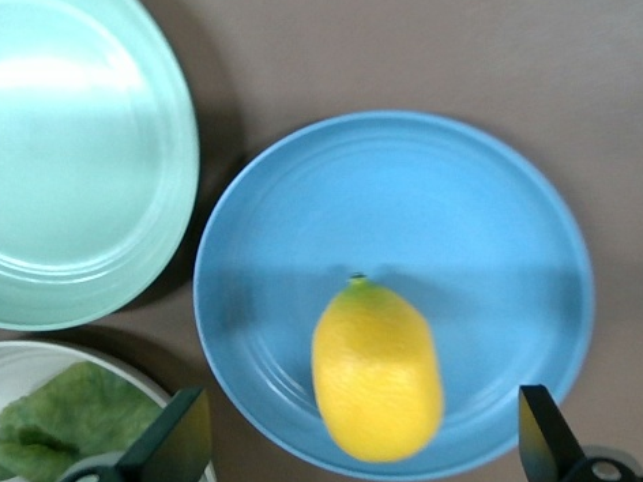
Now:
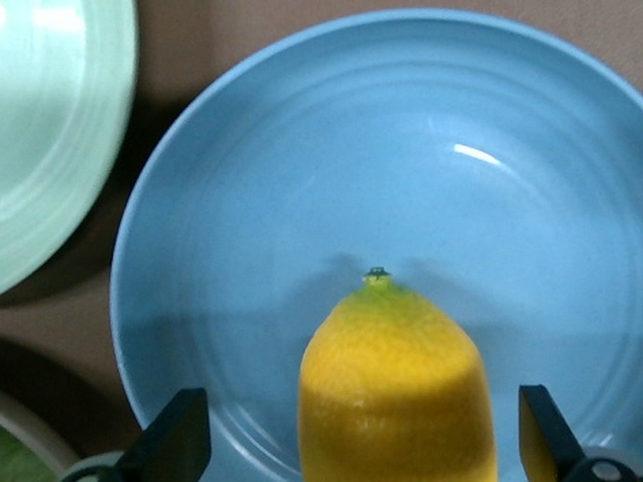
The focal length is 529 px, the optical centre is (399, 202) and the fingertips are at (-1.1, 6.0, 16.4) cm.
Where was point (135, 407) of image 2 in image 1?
[213, 369]
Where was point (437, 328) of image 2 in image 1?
[395, 308]
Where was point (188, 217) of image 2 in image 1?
[237, 247]
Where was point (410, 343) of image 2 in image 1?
[376, 319]
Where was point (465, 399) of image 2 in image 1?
[413, 352]
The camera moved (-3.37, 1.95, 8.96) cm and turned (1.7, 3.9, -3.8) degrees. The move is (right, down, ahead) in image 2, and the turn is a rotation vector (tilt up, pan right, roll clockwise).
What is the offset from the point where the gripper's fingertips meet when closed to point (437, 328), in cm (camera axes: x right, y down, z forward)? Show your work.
In image 1: (395, 308)
Lens distortion: small
Without the rotation = (395, 308) rotated by (-1.7, -3.9, 3.8) degrees = (351, 323)
Shift in x = 351 − 437 = -86 px
Pixels from centre = 351 − 399 = -48 px
Depth = (focal length × move right − pixels from centre × move ahead) / shift = (529 × (-3.37) − (-48) × 8.96) / (-86) = (-1782.73 − (-430.08)) / (-86) = -1352.65 / (-86) = 15.7 cm
Right of the camera = (x − centre x) × depth / focal length = (437 − 399) × 15.7 / 529 = 1.1 cm
Down from the camera = (y − centre y) × depth / focal length = (328 − 202) × 15.7 / 529 = 3.7 cm
From the fingertips = (right, down, depth) − fingertips = (1.1, 3.7, 15.7) − (-1.1, 6.0, 16.4) = (2.2, -2.3, -0.7) cm
Would the fingertips close on that exact spot? no
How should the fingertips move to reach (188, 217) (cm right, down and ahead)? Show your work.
In image 1: (237, 247)
Lens distortion: small
Without the rotation = (237, 247) rotated by (-1.7, -3.9, 3.8) degrees = (193, 252)
Shift in y = 252 − 217 = 35 px
Pixels from centre = 252 − 202 = 50 px
Depth = (focal length × move down − pixels from centre × move ahead) / shift = (529 × 1.95 − 50 × 8.96) / 35 = (1031.55 − 448) / 35 = 583.55 / 35 = 16.7 cm
Right of the camera = (x − centre x) × depth / focal length = (188 − 399) × 16.7 / 529 = -6.7 cm
Down from the camera = (y − centre y) × depth / focal length = (217 − 202) × 16.7 / 529 = 0.5 cm
From the fingertips = (right, down, depth) − fingertips = (-6.7, 0.5, 16.7) − (-1.1, 6.0, 16.4) = (-5.6, -5.5, 0.3) cm
Would the fingertips close on that exact spot? no
